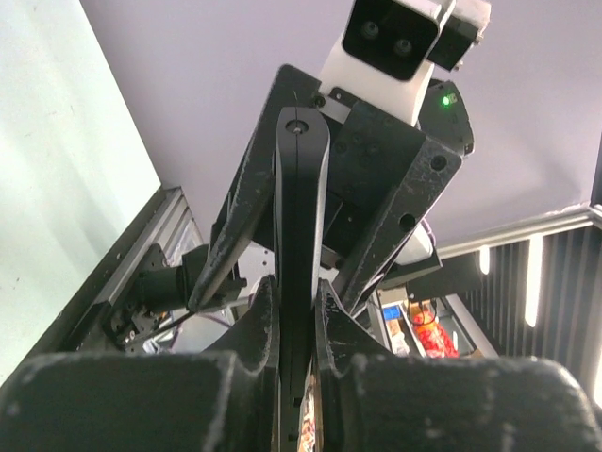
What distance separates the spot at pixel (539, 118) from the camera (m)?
Roughly 0.735 m

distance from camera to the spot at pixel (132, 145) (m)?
Roughly 0.621 m

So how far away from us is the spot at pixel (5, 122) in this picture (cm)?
Roughly 36.4 cm

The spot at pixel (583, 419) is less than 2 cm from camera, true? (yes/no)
No

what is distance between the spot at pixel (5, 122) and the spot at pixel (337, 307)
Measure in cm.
Roughly 41.7 cm

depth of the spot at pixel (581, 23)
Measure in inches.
Roughly 25.7 in

